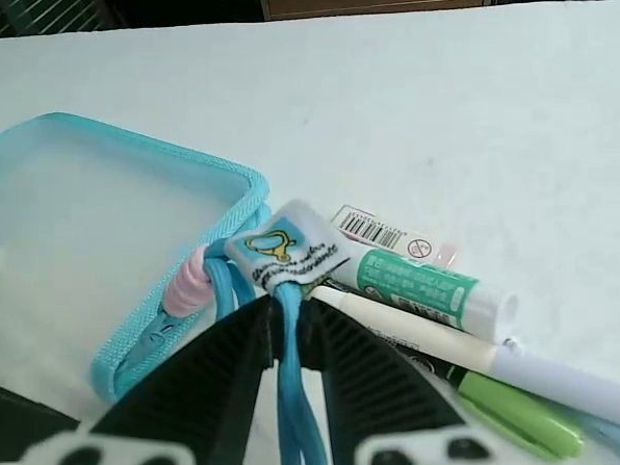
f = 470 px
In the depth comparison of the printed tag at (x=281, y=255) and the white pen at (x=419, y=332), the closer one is the printed tag.
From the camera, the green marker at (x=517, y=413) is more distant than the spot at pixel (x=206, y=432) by eighty-six millimetres.
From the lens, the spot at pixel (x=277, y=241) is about one hundred fifty millimetres away.
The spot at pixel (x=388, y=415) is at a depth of ninety millimetres.
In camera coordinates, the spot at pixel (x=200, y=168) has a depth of two hundred ninety-four millimetres.
